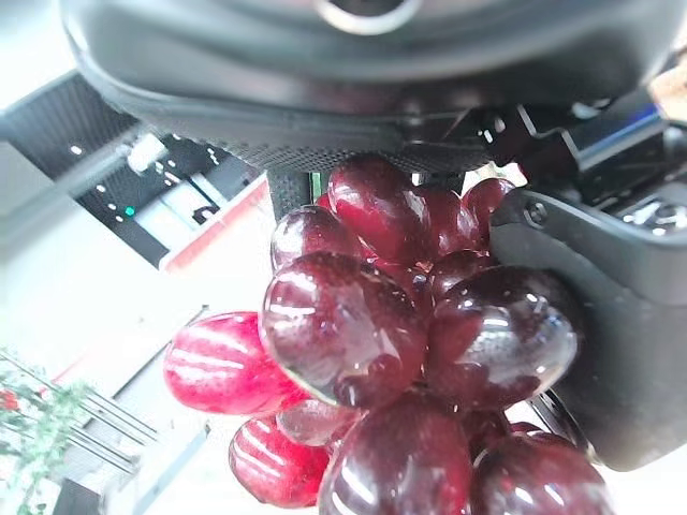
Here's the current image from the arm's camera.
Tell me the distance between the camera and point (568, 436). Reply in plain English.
The distance between the camera and point (568, 436) comes out to 3.0 inches.
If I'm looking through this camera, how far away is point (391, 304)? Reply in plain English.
The distance between the lens and point (391, 304) is 2.4 inches.
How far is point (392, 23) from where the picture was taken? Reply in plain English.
The camera depth at point (392, 23) is 1.6 inches.
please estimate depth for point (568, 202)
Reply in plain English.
The range from the camera to point (568, 202) is 2.0 inches.
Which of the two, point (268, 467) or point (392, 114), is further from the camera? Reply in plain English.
In terms of distance to the camera, between point (268, 467) and point (392, 114) the larger belongs to point (268, 467).
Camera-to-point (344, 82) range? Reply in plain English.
From the look of it, point (344, 82) is 1.9 inches from the camera.
